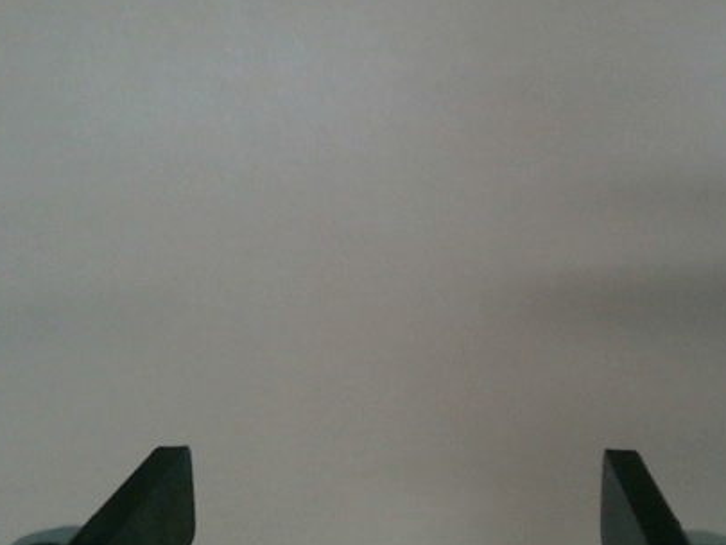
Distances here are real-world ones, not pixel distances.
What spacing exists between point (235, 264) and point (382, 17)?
0.237 metres

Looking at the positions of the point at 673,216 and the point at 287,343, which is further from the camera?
the point at 287,343

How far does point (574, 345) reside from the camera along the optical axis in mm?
567

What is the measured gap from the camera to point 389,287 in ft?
1.912

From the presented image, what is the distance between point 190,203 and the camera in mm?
597

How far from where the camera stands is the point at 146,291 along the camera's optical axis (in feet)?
2.033

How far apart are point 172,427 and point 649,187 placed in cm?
45.7

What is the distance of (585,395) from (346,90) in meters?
0.320

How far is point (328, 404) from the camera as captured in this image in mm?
614

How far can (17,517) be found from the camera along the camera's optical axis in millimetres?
686

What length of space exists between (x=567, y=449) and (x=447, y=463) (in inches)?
4.09

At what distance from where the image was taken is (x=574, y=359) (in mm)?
570

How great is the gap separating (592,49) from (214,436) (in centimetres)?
45.8

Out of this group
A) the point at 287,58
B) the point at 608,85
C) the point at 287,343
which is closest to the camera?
the point at 608,85

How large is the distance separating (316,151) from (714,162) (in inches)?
12.59

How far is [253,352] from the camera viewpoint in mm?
615

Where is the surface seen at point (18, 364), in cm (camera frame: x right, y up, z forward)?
(-30.1, -8.0, 65.4)

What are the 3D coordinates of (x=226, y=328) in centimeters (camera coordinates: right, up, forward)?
(-11.5, -4.7, 61.5)

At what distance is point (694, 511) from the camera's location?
58.1 cm

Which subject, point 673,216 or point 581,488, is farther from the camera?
point 581,488

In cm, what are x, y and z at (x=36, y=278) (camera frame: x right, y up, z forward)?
(-28.0, -0.4, 63.4)

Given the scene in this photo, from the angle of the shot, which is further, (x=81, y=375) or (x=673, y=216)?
(x=81, y=375)

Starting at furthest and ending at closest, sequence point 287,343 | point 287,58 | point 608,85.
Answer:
point 287,343
point 287,58
point 608,85
